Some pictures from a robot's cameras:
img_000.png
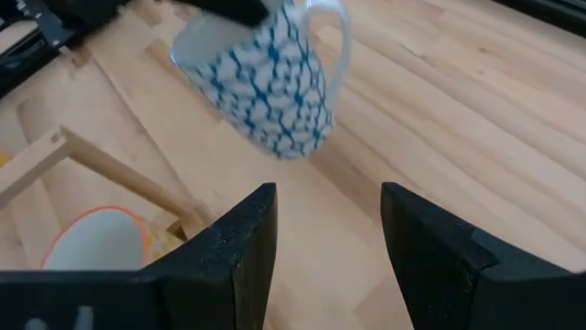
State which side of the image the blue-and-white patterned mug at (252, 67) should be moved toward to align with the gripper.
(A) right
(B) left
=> (A) right
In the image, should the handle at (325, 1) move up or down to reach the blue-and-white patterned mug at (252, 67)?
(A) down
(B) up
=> (A) down
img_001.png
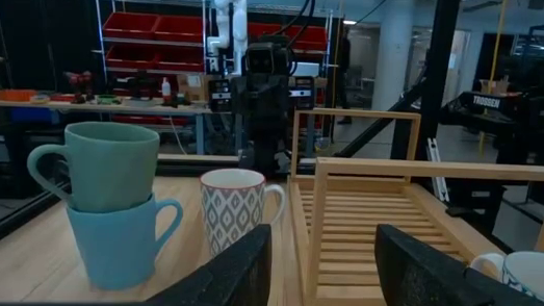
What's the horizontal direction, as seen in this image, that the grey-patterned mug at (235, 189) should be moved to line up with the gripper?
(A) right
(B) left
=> (A) right
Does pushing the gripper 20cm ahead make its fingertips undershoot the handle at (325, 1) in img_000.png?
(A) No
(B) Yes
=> (A) No
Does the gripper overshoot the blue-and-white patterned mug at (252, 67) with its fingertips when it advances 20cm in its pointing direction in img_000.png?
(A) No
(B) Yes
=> (B) Yes
